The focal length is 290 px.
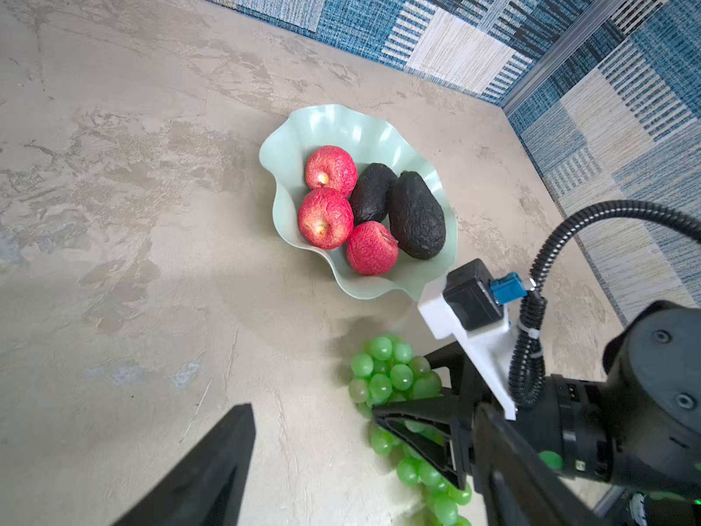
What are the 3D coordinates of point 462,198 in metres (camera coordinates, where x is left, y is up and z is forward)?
(-0.192, 0.104, 0.493)

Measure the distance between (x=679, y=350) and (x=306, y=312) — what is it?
25.1 centimetres

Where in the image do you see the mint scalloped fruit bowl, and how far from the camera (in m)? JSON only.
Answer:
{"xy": [344, 123], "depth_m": 0.348}

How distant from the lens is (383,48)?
22.70 inches

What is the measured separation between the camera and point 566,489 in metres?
0.06

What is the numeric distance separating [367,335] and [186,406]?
6.43 inches

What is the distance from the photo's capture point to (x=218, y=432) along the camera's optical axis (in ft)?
0.28

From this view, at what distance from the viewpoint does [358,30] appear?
0.54 m

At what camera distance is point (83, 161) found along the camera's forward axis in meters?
0.26

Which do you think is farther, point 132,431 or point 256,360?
point 256,360

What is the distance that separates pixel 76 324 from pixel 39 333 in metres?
0.02

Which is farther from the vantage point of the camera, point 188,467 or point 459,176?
point 459,176

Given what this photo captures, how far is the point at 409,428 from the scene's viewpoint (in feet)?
0.78

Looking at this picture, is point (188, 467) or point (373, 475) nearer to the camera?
point (188, 467)

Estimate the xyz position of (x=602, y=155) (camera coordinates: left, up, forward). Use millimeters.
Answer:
(-570, 226, 633)

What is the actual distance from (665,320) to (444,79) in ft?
2.28

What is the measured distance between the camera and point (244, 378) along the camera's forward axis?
0.804 ft

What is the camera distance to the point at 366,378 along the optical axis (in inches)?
10.19
